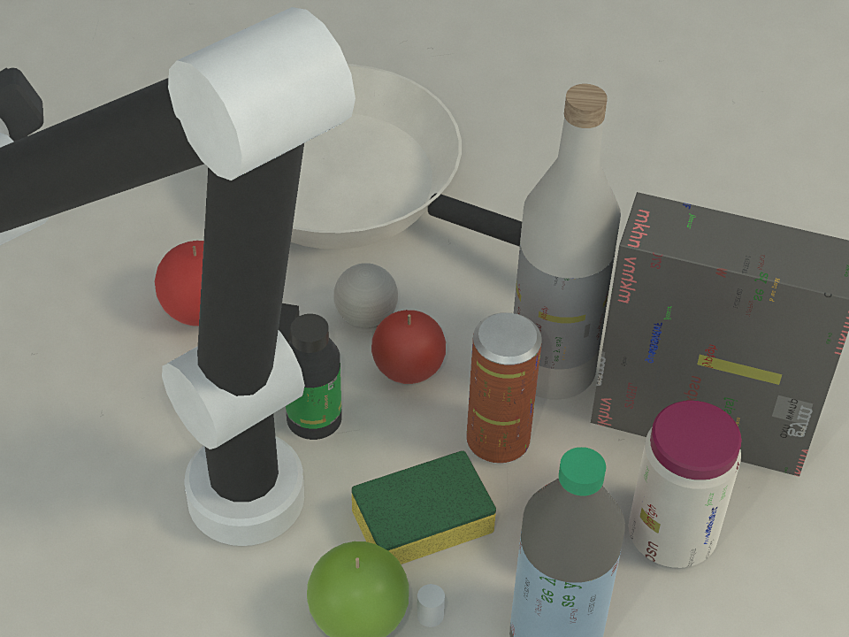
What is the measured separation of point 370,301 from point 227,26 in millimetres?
469

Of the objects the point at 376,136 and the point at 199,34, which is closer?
the point at 376,136

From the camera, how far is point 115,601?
3.851 ft

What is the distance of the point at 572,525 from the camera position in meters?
1.019

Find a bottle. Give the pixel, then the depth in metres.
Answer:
[569,250], 1.181 metres

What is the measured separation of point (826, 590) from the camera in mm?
1193

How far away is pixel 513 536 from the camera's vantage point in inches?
48.06

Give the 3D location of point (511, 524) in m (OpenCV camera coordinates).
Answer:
(0.069, 0.164, 1.228)

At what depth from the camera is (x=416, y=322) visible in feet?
4.241

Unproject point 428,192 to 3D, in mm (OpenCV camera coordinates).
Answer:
(4, -121, 1478)

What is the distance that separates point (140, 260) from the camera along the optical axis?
141.5 centimetres

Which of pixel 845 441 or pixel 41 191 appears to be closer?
pixel 41 191

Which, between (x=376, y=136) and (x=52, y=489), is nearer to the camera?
(x=52, y=489)

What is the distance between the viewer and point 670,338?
119.4 centimetres

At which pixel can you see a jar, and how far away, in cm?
(684, 483), 112.0 cm

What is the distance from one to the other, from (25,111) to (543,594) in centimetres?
54.0

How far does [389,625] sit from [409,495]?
0.121 m

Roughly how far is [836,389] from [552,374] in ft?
0.824

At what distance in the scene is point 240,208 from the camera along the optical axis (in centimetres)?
90.7
